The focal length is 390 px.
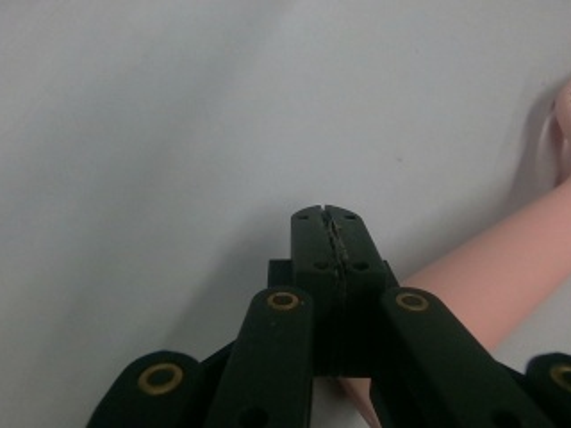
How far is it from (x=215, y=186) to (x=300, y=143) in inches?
1.29

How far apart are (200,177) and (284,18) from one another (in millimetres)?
71

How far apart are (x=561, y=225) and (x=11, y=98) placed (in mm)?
179

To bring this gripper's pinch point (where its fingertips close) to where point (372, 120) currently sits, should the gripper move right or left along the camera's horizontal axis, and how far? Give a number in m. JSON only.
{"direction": "right", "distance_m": 0.020}

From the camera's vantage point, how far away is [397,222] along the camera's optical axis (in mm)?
129

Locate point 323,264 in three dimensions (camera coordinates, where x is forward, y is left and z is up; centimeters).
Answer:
(8.0, -0.8, -1.0)

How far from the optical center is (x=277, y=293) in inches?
2.91

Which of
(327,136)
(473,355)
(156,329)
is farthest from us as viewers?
(327,136)

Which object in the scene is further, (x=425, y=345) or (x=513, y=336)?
(x=513, y=336)

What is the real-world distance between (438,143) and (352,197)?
0.040 metres

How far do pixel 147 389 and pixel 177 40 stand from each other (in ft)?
0.403

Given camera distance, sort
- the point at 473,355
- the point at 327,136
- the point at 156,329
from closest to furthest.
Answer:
the point at 473,355 < the point at 156,329 < the point at 327,136

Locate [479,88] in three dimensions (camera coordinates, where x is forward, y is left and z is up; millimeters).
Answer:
(149, -75, 49)

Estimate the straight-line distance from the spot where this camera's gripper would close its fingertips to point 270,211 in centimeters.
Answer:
2.1

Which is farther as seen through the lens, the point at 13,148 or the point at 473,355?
the point at 13,148

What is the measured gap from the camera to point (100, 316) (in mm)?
111

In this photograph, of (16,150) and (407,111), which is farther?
(407,111)

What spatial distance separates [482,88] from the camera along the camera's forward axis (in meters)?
0.149

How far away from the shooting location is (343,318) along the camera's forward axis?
3.07 inches

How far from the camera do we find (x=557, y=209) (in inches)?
4.75

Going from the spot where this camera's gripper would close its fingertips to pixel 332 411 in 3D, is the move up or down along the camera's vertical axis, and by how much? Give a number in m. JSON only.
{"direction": "down", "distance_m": 0.041}

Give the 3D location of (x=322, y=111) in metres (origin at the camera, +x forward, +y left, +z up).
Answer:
(0.138, -0.013, 0.036)

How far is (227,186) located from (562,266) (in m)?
0.106

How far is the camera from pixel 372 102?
0.463ft

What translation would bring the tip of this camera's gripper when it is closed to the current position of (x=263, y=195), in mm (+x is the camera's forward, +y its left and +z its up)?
(13, 18, 14)

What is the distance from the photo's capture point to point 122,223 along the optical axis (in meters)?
0.119

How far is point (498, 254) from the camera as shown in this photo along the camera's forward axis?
0.309 ft
